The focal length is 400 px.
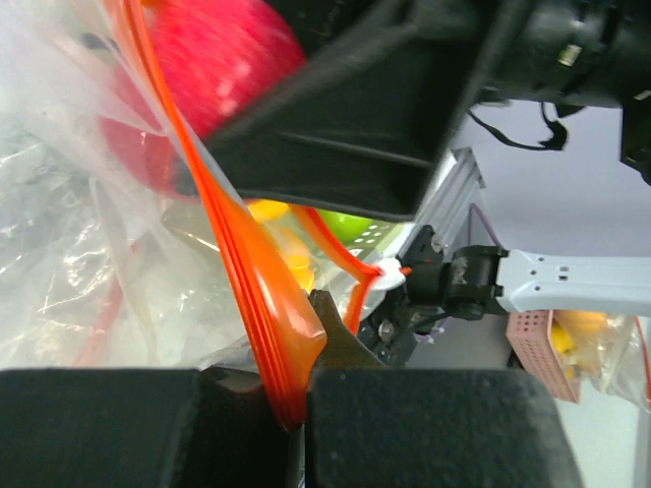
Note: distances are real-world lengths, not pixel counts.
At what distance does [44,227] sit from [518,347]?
2.737 feet

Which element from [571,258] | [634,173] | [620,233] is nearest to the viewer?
[571,258]

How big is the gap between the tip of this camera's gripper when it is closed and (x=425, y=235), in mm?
487

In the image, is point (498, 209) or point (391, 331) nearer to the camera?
point (391, 331)

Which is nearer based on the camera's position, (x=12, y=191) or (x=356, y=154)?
(x=356, y=154)

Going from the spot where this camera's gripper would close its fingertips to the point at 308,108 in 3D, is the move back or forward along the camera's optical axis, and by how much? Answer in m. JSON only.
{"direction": "back", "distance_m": 0.035}

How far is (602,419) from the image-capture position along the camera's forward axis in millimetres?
1847

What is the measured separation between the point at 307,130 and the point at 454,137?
42 millimetres

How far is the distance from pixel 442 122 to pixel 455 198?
0.61m

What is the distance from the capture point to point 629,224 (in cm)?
66.2

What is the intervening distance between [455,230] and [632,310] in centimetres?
32.8

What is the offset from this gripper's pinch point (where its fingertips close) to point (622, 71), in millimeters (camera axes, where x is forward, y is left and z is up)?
(6, -123, 89)

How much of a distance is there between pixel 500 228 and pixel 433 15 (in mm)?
786

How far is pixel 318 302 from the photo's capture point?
127mm

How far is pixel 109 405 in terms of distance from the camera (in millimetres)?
31

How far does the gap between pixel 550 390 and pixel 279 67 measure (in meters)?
1.02

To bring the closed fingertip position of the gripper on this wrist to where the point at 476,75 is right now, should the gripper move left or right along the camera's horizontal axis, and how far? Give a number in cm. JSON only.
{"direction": "right", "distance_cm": 4.5}

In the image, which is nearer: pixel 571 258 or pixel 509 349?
pixel 571 258

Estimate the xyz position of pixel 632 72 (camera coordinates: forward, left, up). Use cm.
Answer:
(15.7, -12.0, 7.0)

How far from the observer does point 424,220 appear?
62.4 centimetres

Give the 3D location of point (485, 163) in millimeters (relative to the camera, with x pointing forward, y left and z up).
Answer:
(728, -287, 158)

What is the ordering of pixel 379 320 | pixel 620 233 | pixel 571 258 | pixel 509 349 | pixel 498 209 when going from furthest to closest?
pixel 509 349 > pixel 498 209 > pixel 620 233 > pixel 379 320 > pixel 571 258

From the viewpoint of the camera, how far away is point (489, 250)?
481 mm

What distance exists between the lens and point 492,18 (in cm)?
9.4

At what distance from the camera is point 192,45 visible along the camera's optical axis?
0.12 meters

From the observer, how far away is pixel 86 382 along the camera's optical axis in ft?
0.11

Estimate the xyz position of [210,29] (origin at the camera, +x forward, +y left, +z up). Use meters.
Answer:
(0.118, 0.036, 0.065)
